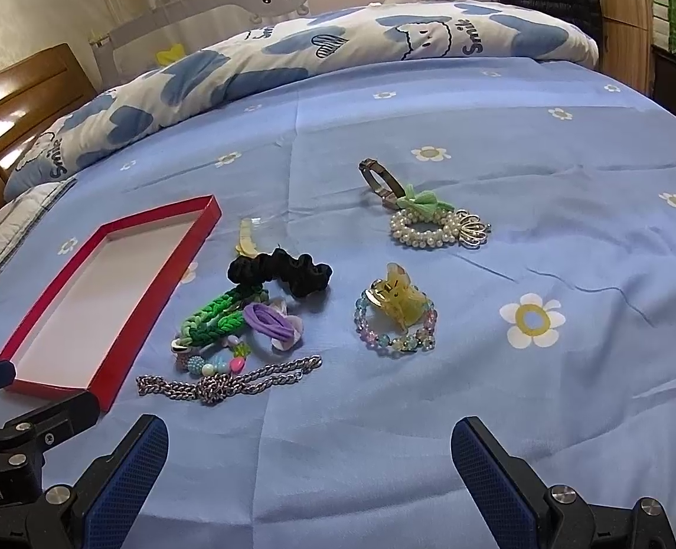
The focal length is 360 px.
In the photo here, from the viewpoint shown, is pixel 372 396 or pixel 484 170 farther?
pixel 484 170

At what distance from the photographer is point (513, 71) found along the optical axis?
0.747 meters

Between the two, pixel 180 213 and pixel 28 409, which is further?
pixel 180 213

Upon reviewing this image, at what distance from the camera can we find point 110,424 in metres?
0.212

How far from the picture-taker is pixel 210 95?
87.2cm

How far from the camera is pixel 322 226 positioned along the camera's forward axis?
14.15 inches

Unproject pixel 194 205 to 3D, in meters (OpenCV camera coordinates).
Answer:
(-0.179, -0.092, 0.432)

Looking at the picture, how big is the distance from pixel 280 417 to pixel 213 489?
0.058m

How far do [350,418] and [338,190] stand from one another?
0.922ft

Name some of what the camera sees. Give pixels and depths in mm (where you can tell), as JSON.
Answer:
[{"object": "bead bracelet", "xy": [408, 343]}, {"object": "empty red box", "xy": [158, 289], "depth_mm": 303}, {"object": "green braided band", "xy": [214, 319]}, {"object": "pearl bracelet", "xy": [430, 224]}, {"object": "black scrunchie", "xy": [282, 271], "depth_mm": 278}, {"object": "silver chain", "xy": [229, 381]}]

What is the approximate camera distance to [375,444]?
17.4cm

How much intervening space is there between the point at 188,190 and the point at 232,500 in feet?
1.544

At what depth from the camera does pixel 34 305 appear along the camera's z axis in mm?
329

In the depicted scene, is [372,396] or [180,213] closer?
[372,396]

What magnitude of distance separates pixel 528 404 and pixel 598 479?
0.061 metres

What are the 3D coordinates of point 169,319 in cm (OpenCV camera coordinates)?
(-14.8, 3.8, 29.5)

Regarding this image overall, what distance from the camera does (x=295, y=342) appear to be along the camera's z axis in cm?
24.8

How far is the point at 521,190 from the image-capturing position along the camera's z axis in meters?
0.346
